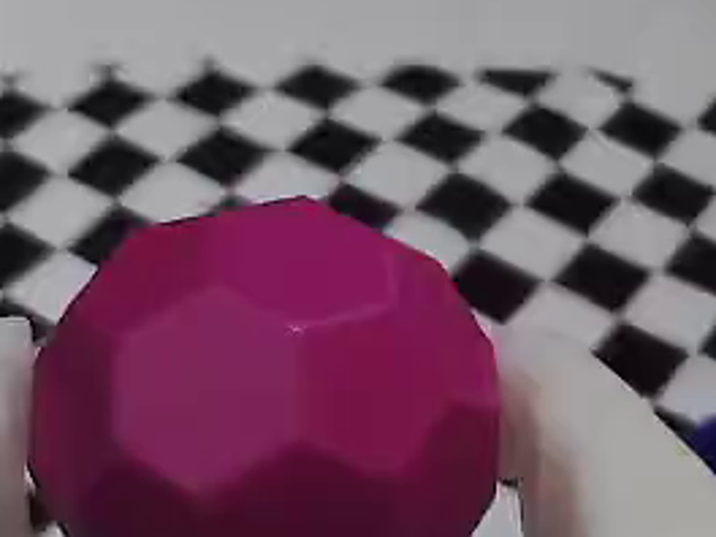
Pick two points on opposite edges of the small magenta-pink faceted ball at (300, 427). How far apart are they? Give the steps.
Actual span: about 3.7 cm
Edges: (31, 427), (497, 427)
Apparent span = 497 - 31 = 466 px
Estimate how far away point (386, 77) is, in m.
0.413
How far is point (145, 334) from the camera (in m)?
0.109
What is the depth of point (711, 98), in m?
0.409
